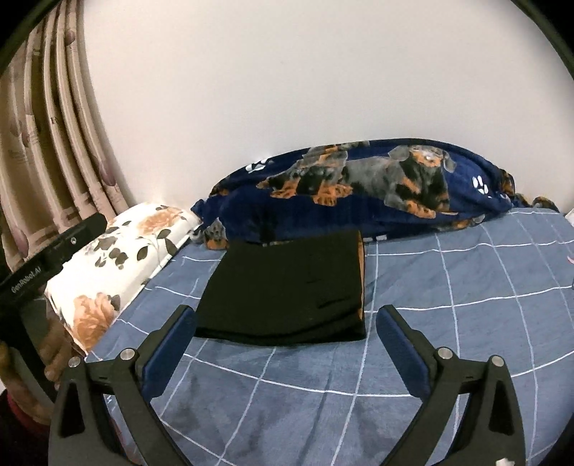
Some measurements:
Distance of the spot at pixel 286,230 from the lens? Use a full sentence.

Along the camera's viewing axis, the spot at pixel 286,230 is 45.7 centimetres out.

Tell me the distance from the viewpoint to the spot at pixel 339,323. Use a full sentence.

Seen from the camera, the spot at pixel 339,323 lies at a depth of 26.0 centimetres.

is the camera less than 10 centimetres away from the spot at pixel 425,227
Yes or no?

no

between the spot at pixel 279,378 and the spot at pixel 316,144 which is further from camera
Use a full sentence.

In terms of distance to the camera, between the spot at pixel 279,378 and the spot at pixel 316,144 the larger belongs to the spot at pixel 316,144.

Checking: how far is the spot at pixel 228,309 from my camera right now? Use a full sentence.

In this image, the depth of the spot at pixel 228,309 is roughly 34.8 centimetres.

